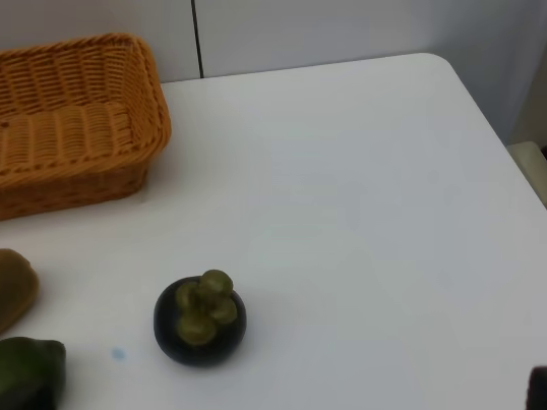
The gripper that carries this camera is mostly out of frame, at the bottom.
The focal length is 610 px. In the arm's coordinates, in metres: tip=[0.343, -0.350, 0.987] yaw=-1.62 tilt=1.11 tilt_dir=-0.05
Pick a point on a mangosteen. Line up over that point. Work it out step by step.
Mangosteen: at (201, 318)
Spot straight below the gripper: below the picture
Error right in the picture: about -0.048 m
Error up in the picture: about 0.171 m
Picture right, in the arm's axes = (cos(yaw), sin(yaw)) = (cos(-1.62), sin(-1.62)) = (-0.049, -0.999)
Picture up, in the arm's axes = (-sin(yaw), cos(yaw)) = (0.999, -0.049)
Move = error right * picture right + error up * picture up = -0.048 * (-0.049, -0.999) + 0.171 * (0.999, -0.049) = (0.173, 0.040) m
Target = tip + move = (0.343, -0.350) + (0.173, 0.040) = (0.516, -0.310) m
Length of the move = sqrt(0.173^2 + 0.040^2) = 0.178 m
Lined up already (within 0.02 m)? 0.178 >= 0.02, so no
